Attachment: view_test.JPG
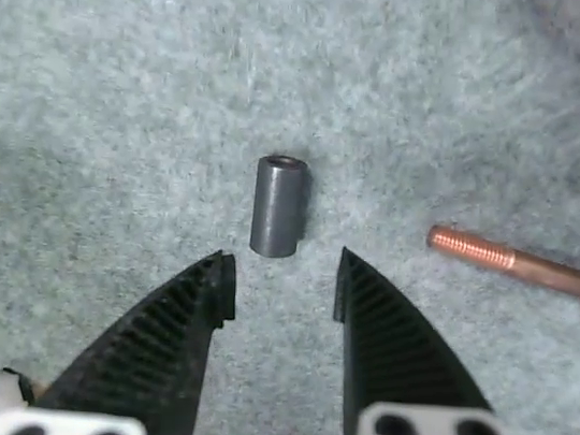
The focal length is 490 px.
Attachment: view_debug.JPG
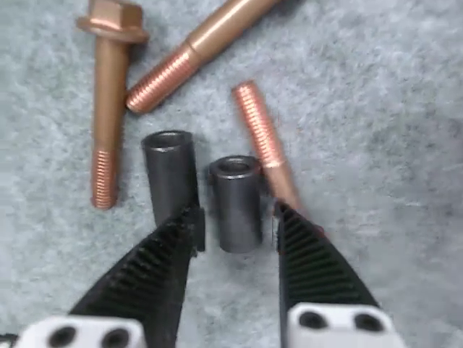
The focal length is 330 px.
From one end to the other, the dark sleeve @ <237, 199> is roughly 1.5 inches.
